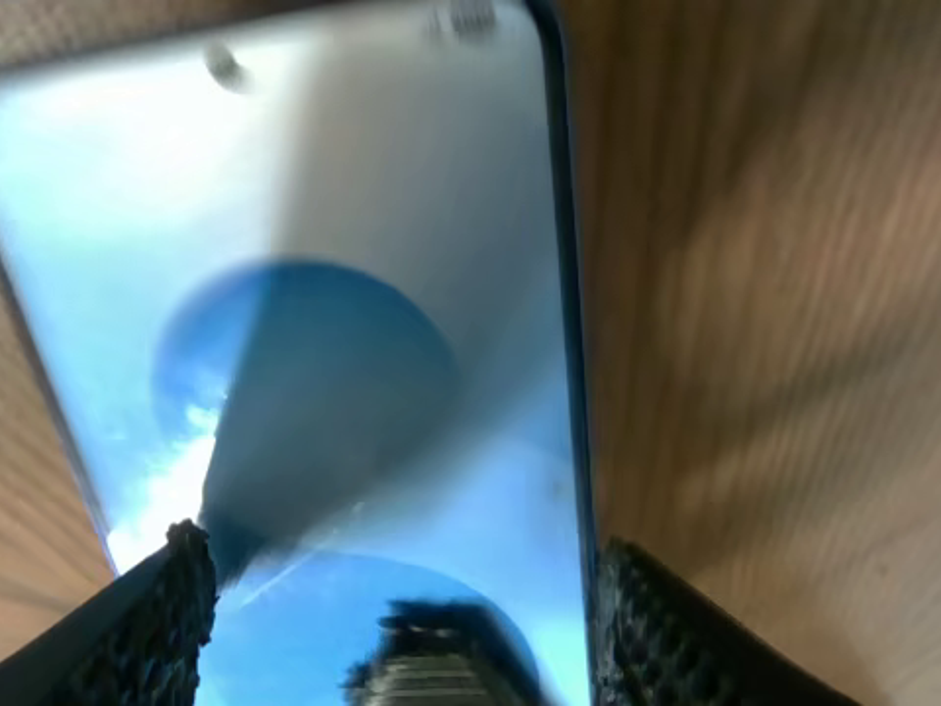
the phone seen at (271, 187) separation from fingertips:
7.4 centimetres
